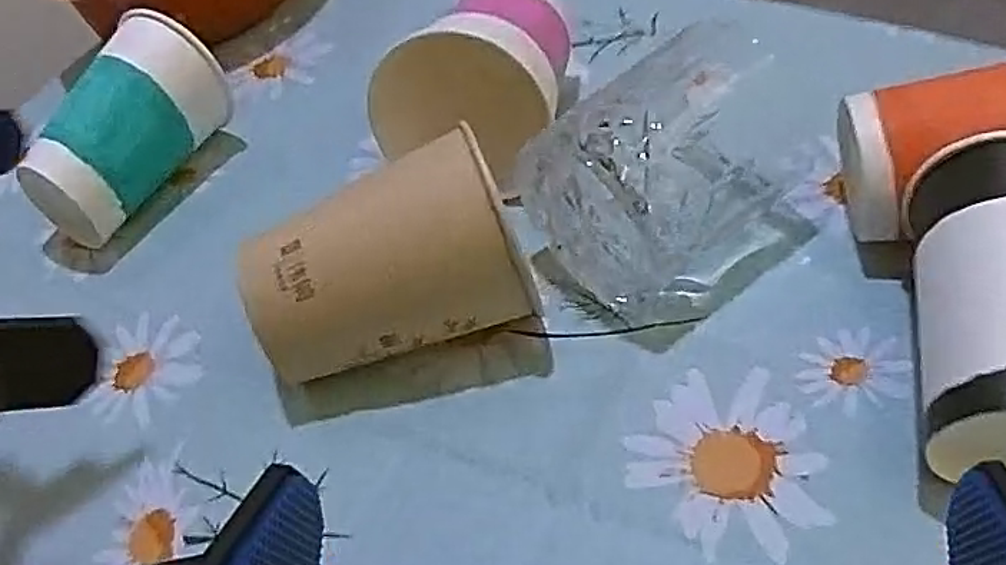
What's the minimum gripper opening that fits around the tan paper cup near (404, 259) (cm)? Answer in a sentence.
Width-wise, the tan paper cup near (404, 259) comes in at 5.6 centimetres.
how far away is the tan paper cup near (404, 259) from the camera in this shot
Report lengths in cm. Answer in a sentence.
The tan paper cup near (404, 259) is at a depth of 25.9 centimetres.
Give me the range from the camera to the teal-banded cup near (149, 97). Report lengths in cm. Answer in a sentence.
The photo places the teal-banded cup near (149, 97) at a depth of 33.6 centimetres.
